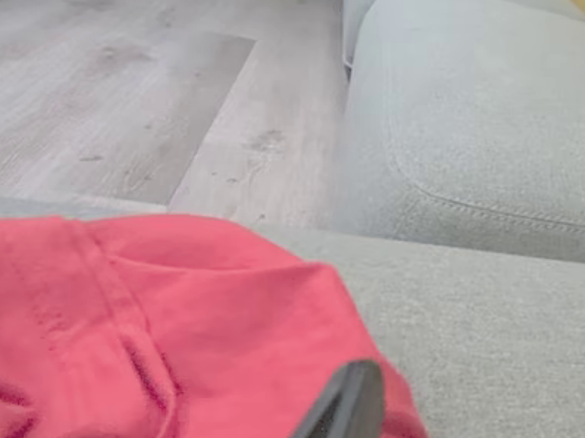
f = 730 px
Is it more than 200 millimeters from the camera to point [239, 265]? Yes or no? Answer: yes
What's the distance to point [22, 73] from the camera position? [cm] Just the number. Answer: 173.0
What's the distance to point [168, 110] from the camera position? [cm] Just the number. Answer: 164.5
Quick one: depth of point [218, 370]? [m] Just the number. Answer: 0.201
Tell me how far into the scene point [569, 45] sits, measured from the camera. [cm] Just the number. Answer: 104.9
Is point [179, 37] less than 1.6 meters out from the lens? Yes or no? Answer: no
